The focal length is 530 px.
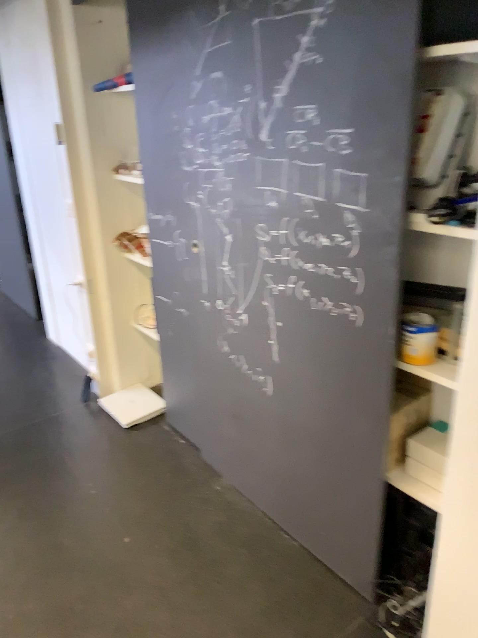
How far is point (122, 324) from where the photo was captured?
2.98 metres

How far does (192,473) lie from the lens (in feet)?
7.93

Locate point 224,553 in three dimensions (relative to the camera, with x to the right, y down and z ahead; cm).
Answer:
(-5, 90, 197)

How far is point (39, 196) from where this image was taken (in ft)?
11.3

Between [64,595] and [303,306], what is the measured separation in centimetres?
129

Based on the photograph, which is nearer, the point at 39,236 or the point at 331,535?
the point at 331,535

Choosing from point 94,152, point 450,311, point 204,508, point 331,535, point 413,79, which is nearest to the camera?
point 413,79

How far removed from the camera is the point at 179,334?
8.02 ft

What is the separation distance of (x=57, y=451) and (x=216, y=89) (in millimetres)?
1853

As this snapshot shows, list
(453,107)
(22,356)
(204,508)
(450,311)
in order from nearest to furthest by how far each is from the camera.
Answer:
(453,107) → (450,311) → (204,508) → (22,356)

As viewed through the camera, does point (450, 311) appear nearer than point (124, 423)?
Yes

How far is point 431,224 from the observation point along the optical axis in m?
1.31

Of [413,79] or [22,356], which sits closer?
[413,79]

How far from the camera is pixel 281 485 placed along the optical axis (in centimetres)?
202

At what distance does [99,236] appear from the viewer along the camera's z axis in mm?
2768

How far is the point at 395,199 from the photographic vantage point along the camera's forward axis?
1.29m

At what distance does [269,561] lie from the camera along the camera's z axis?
193 cm

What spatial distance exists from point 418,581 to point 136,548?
102cm

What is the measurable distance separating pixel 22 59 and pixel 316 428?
272 cm

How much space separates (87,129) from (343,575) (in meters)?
2.24

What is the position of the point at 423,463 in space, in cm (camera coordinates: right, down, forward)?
(56, 46, 159)

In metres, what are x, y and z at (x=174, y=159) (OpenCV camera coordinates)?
(-0.25, -0.61, 2.11)

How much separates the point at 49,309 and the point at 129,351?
107 centimetres
